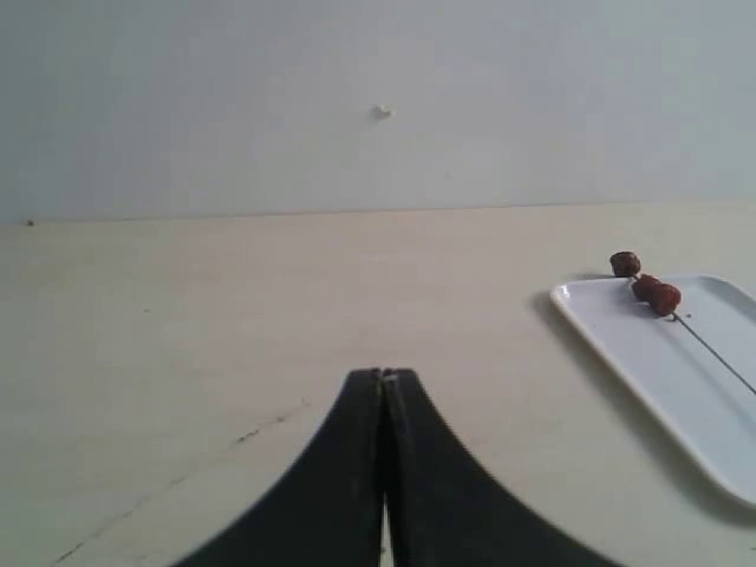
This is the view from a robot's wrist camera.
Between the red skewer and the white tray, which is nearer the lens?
The white tray.
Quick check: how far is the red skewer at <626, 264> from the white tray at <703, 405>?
Around 0.189 m.
